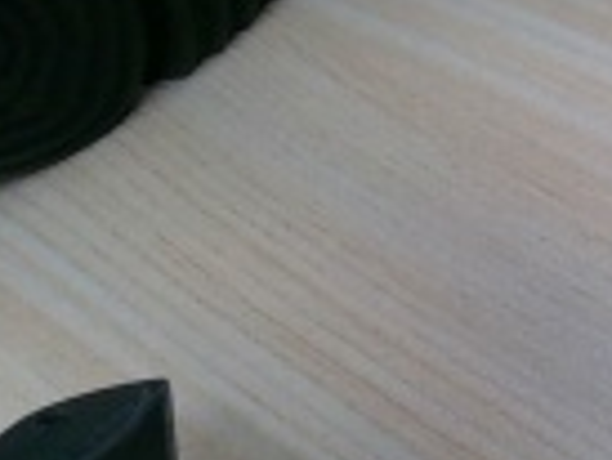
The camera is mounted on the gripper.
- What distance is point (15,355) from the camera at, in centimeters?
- approximately 12.3cm
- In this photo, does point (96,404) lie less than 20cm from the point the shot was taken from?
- yes
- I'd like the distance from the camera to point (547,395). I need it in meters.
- approximately 0.105m
